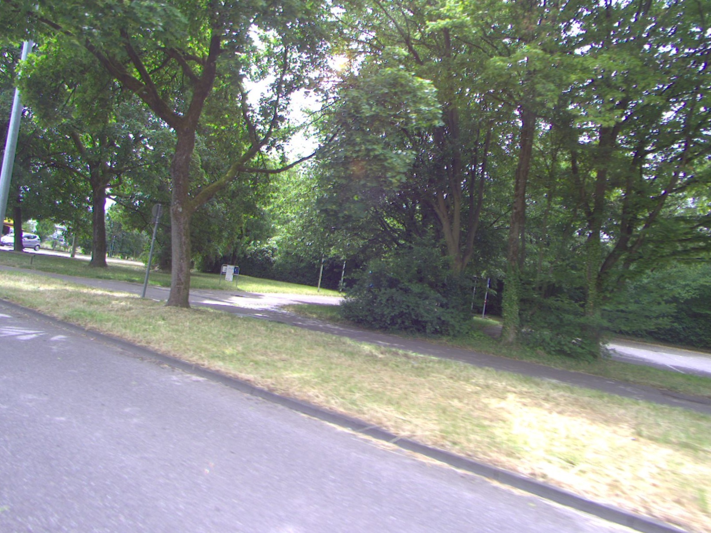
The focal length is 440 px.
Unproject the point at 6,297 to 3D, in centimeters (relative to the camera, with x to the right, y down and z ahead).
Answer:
(-768, 66, 953)

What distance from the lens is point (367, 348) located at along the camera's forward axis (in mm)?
9630

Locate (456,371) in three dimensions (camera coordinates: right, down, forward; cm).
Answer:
(188, 188, 818)

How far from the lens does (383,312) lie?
14.3m

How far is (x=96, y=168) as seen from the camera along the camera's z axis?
2279 cm

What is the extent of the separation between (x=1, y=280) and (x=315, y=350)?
33.1 feet

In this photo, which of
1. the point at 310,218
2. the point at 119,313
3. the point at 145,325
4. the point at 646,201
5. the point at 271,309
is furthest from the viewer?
the point at 310,218

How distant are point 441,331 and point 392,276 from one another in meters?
2.35

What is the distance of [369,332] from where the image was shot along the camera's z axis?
13.4 m

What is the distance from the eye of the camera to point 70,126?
676 inches

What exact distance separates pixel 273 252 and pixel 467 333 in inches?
1696

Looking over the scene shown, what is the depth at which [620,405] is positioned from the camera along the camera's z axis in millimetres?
7394

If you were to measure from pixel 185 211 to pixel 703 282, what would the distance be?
35.0 m

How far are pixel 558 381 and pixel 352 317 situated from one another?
7501mm

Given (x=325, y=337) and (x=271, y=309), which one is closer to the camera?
(x=325, y=337)

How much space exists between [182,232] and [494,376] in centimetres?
779

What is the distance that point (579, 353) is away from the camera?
1293cm

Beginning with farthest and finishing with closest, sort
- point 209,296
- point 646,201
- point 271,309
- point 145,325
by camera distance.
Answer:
point 209,296 > point 271,309 > point 646,201 > point 145,325

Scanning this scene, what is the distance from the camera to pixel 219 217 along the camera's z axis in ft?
79.5

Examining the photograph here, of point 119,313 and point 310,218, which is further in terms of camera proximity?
point 310,218

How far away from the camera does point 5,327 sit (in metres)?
7.21

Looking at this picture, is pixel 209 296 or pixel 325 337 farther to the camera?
pixel 209 296

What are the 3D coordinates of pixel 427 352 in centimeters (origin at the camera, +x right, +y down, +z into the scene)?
(179, 208, 1089)
